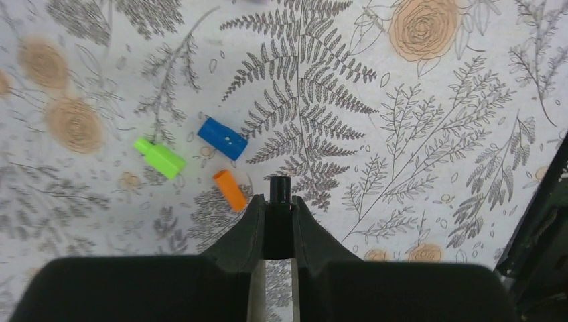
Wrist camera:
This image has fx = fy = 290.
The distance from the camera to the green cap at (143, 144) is 0.194 m.
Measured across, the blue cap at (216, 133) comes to 0.016 m.
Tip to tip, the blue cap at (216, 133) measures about 0.030 m.
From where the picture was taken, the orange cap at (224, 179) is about 0.204 m away.
